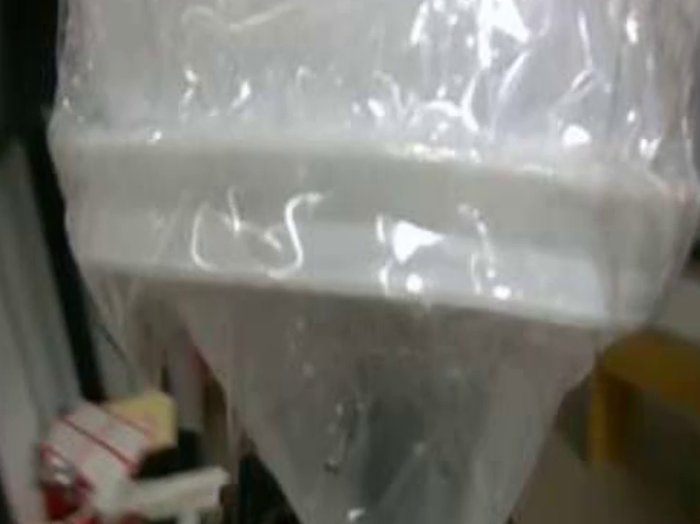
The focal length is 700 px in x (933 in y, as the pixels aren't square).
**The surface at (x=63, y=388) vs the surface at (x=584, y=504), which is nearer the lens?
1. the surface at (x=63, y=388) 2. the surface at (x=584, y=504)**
1

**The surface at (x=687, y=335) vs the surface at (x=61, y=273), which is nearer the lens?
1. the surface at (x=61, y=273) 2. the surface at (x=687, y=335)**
1

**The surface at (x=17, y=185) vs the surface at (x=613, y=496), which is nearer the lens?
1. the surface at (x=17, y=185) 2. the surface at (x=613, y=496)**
1

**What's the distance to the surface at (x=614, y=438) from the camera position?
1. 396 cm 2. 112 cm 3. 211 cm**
3

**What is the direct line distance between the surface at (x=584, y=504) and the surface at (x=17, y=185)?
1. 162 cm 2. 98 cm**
1

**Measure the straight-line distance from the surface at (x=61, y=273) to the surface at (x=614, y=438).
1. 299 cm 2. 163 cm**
2

